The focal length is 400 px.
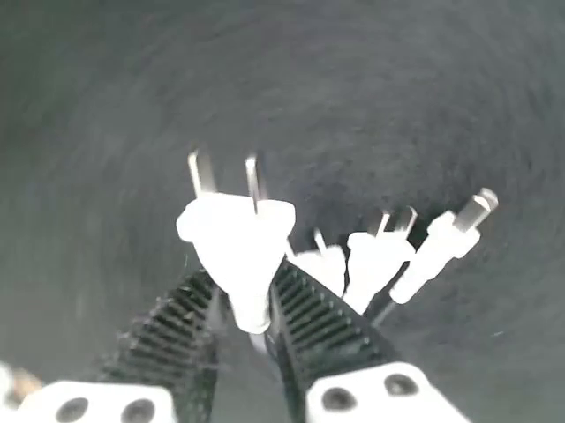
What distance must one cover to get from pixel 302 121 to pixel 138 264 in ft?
0.291

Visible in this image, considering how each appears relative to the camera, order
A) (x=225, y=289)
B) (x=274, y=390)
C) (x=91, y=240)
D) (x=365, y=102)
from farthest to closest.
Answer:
(x=274, y=390), (x=91, y=240), (x=365, y=102), (x=225, y=289)

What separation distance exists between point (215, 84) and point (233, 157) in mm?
26

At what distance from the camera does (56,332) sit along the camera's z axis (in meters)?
0.181

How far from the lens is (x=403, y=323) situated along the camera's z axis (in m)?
0.179

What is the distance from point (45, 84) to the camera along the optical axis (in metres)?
0.132

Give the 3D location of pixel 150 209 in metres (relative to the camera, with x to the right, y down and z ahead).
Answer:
(-0.048, 0.001, 0.153)

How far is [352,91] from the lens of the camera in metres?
0.133

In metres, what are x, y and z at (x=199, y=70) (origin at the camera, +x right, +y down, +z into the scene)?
(-0.025, -0.044, 0.130)

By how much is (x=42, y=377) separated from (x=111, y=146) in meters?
0.129

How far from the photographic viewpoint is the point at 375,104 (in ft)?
0.442

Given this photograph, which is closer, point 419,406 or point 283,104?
point 419,406

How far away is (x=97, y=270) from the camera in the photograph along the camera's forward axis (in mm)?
166

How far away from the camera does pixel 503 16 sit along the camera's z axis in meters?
0.122

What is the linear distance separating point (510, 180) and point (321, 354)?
0.345ft

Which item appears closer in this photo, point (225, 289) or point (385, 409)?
point (385, 409)

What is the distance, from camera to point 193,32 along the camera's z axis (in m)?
0.125

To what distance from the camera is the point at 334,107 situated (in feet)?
0.443

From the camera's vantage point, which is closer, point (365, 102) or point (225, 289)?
point (225, 289)

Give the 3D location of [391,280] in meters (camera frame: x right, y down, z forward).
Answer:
(0.048, 0.031, 0.168)

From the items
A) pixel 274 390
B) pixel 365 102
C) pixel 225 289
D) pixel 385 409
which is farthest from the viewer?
pixel 274 390

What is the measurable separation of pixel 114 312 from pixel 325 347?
0.121m
